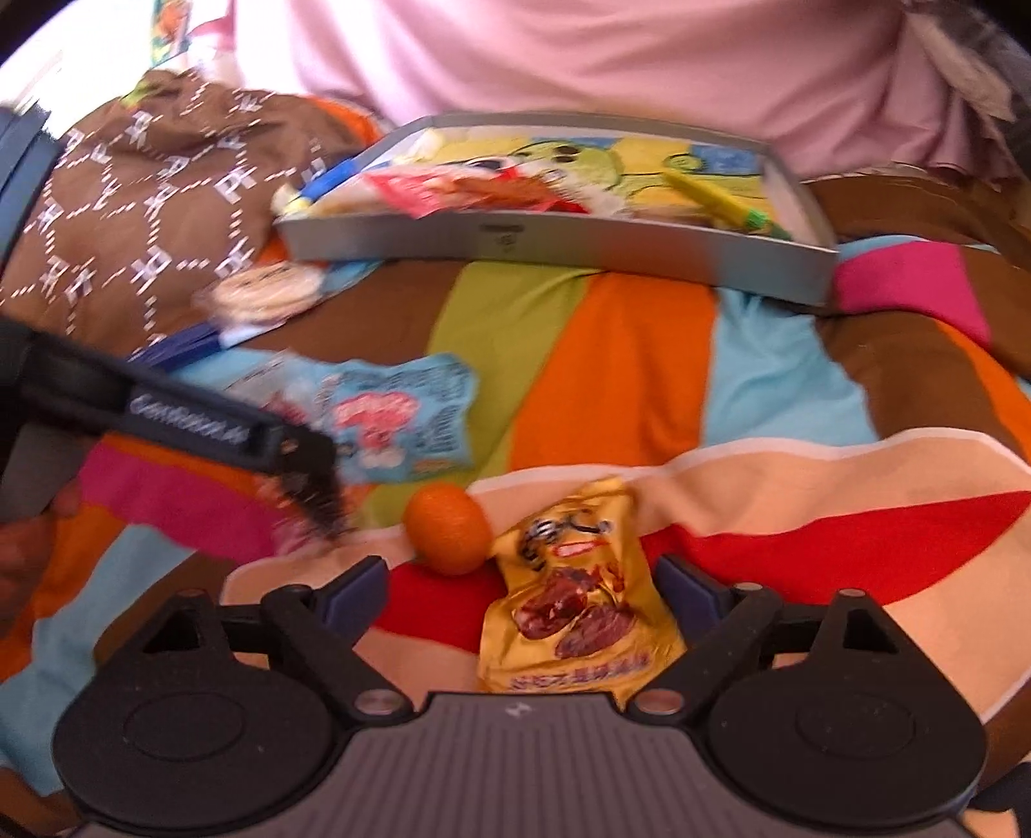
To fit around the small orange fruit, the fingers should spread three centimetres.
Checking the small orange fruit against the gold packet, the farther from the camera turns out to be the small orange fruit.
